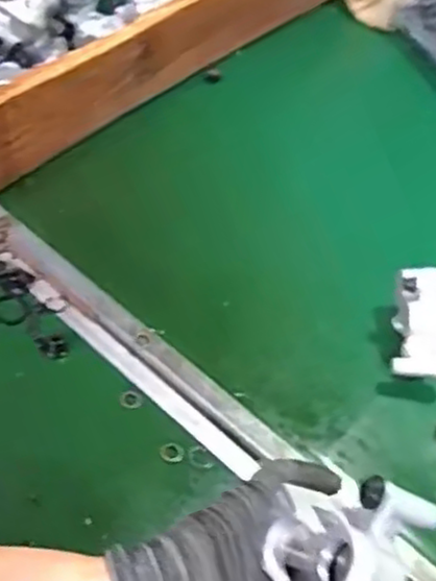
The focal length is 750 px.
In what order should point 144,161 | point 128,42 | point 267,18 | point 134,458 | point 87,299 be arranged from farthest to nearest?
1. point 267,18
2. point 144,161
3. point 128,42
4. point 87,299
5. point 134,458

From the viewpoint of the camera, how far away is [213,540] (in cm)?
36.6

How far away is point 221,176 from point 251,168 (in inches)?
1.30

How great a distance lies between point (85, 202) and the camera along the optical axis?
750 millimetres

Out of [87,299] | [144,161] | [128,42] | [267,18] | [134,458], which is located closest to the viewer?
[134,458]

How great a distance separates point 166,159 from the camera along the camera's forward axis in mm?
796

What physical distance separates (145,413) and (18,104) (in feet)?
0.946

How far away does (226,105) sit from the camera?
828 mm

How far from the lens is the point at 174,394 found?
59.3 centimetres

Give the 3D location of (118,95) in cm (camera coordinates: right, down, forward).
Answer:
(-9.9, -19.0, 76.2)

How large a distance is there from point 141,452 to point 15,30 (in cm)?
41.3

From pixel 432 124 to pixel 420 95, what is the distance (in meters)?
0.054

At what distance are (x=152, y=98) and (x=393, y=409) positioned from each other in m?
0.413

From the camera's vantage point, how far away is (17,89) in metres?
0.656

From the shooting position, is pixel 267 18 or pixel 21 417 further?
pixel 267 18

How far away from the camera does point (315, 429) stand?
578mm

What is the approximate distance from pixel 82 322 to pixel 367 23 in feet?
1.767

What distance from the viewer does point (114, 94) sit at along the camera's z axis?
0.756 metres

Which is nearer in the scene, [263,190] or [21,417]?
[21,417]

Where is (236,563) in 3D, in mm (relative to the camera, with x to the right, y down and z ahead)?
(9, 133, 357)

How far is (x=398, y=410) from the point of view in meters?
0.606

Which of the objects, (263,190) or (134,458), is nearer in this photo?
(134,458)

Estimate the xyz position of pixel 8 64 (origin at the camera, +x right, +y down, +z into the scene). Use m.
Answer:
(-0.200, -0.214, 0.739)
